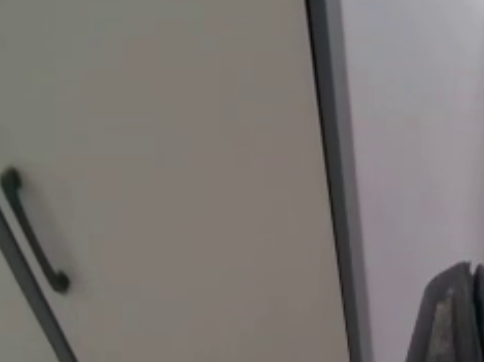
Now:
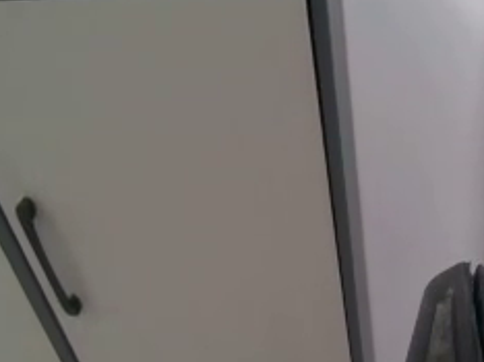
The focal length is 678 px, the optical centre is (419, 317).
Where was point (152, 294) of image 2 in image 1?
[142, 272]
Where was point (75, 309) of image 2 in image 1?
[63, 286]
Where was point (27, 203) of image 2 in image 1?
[12, 173]
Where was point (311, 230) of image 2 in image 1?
[306, 204]
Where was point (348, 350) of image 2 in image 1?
[345, 331]
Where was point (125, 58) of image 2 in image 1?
[112, 21]
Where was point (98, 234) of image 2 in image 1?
[86, 208]
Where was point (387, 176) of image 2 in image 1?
[385, 159]
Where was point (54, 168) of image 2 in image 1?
[40, 138]
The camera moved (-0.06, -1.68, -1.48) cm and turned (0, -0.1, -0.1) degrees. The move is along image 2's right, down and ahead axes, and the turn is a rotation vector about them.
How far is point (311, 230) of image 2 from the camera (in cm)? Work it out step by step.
Same point in image 1: (306, 204)
Lens distortion: small
Corrected for the turn = (306, 204) rotated by (0, 0.1, 0.1) degrees = (307, 204)
Disparity in y = 204 - 230 = -26 px
Pixels from centre = 204 - 317 = -113 px
Depth = (focal length * move down - pixels from centre * move ahead) / disparity = (678 * (-1.68) - (-113) * (-1.48)) / (-26) = (-1139.04 - 167.24) / (-26) = -1306.28 / (-26) = 50.2 cm
